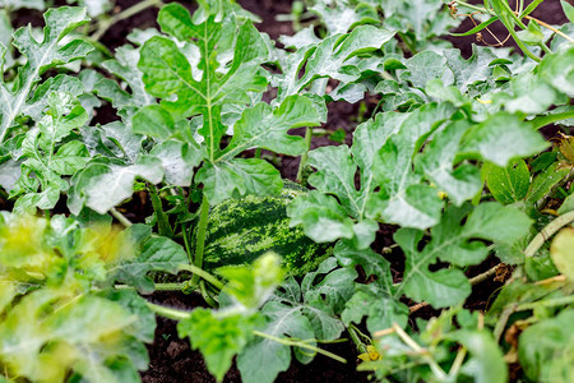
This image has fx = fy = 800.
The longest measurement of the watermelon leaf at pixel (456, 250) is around 16.9 cm.
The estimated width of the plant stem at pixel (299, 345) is 0.6 cm.
